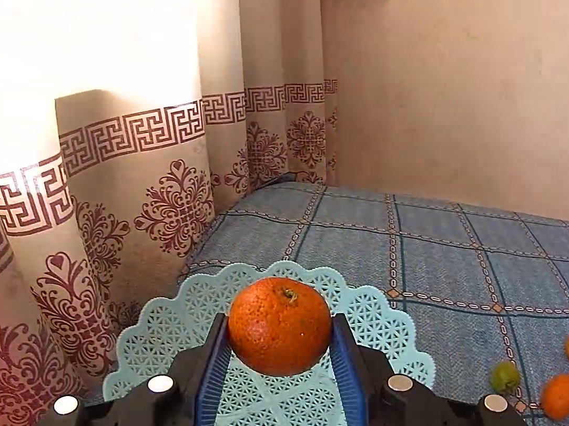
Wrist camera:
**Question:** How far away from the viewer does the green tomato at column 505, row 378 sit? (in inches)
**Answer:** Somewhere near 8.0 inches.

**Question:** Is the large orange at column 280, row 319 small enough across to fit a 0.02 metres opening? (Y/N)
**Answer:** N

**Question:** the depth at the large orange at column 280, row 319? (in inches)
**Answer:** It's about 4.1 inches away.

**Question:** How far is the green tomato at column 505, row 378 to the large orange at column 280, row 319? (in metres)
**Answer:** 0.230 metres or so.

